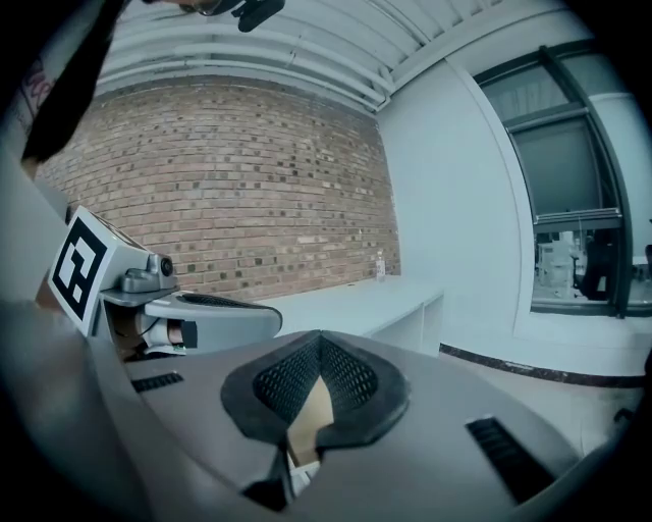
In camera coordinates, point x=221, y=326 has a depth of 9 cm.
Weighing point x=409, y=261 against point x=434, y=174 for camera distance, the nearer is point x=434, y=174.
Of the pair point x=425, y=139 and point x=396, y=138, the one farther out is point x=396, y=138.
